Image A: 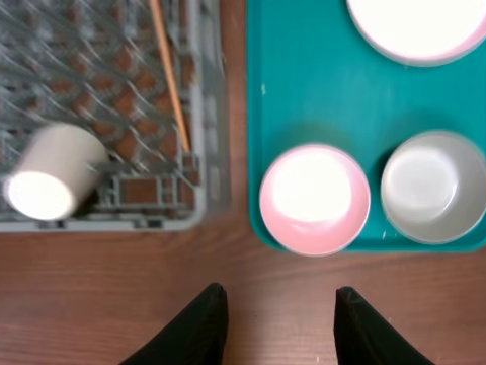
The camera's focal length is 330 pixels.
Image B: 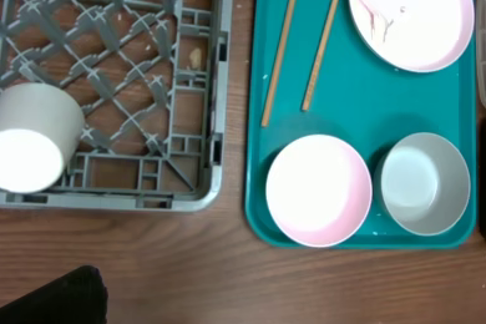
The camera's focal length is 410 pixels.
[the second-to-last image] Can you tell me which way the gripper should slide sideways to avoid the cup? Right
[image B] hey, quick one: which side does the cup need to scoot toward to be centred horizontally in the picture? Right
